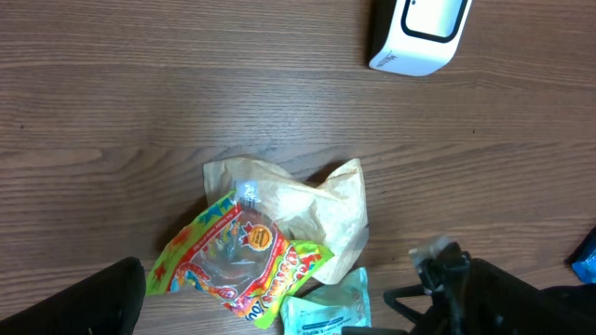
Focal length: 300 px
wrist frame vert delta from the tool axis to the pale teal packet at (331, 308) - 23 cm down
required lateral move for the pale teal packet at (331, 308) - Right
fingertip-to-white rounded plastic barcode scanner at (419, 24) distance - 33 cm
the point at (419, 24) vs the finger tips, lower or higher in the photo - Higher
